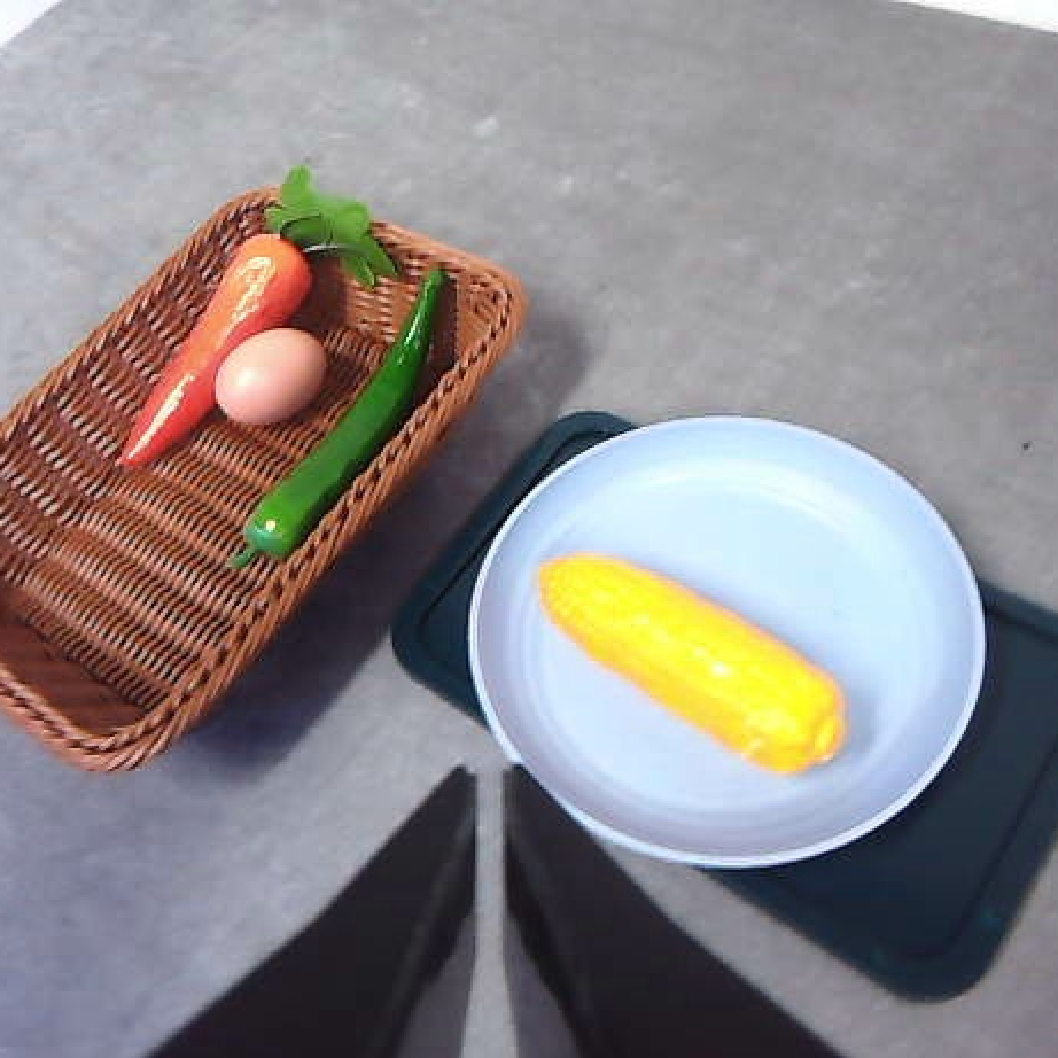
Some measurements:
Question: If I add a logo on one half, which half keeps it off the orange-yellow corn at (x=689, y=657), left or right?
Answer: left

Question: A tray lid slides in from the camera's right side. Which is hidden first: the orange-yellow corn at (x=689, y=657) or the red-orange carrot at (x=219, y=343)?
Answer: the orange-yellow corn

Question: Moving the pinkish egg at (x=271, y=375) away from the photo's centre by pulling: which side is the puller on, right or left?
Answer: left

